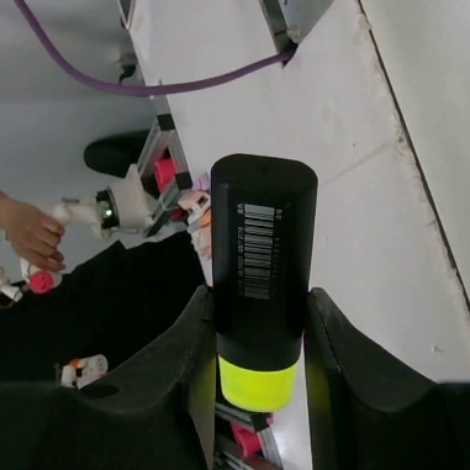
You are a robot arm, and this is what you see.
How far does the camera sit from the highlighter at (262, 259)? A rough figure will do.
About 12 cm.
